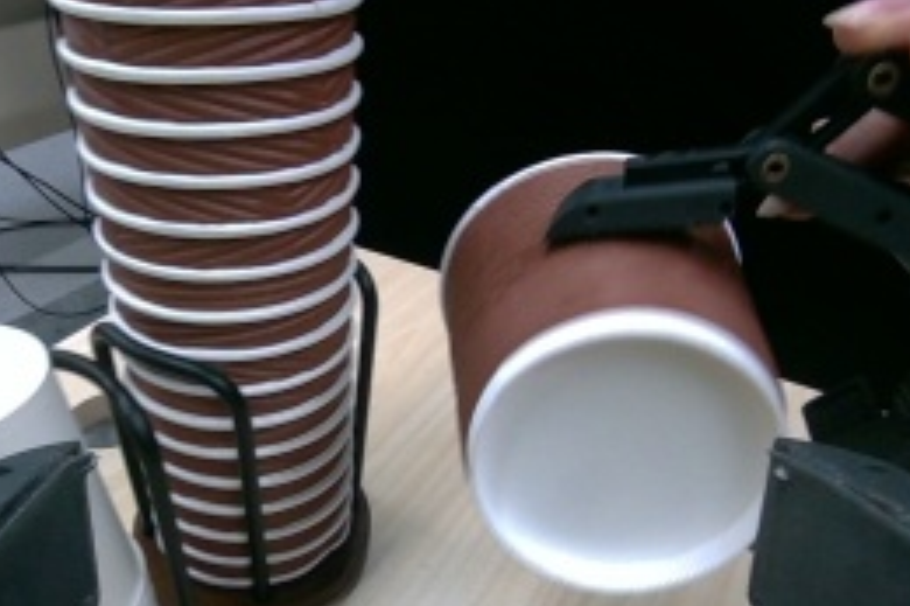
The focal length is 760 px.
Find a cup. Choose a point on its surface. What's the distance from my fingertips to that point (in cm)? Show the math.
Where the fingertips would meet: at (427, 468), depth ≈ 11.4 cm
Cup: at (614, 369), depth ≈ 14.3 cm
Forward = object depth − fingertip depth = 14.3 − 11.4 = 2.9 cm
Right of the fingertips ≈ 3.8 cm
Down from the fingertips ≈ -1.7 cm
Straight-line distance = √(forward² + right² + down²) = √(2.9² + 3.8² + (-1.7)²) = 5.1 cm
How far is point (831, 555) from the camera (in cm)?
7.8
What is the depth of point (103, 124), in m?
0.208
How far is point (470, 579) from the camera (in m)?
0.335
